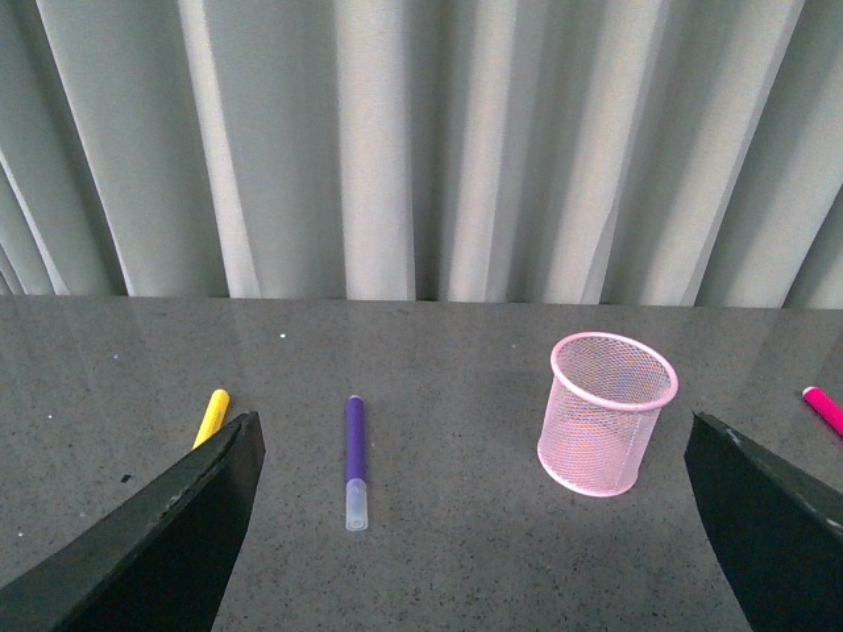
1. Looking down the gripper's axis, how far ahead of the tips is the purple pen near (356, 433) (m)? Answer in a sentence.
In the gripper's forward direction, the gap from the tips to the purple pen near (356, 433) measures 0.258 m.
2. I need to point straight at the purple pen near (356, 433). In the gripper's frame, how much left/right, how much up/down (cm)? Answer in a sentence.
To line the gripper up with the purple pen near (356, 433) in its own frame, it should move 6.3 cm left and 23.0 cm down.
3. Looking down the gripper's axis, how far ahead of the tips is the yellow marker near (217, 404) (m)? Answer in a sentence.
The approach depth from the fingertips to the yellow marker near (217, 404) is about 0.287 m.
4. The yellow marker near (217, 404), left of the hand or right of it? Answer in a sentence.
To reach the yellow marker near (217, 404), the hand has to go left.
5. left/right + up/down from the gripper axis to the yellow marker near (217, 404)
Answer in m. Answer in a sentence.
To line the gripper up with the yellow marker near (217, 404) in its own frame, it should move 0.188 m left and 0.223 m down.
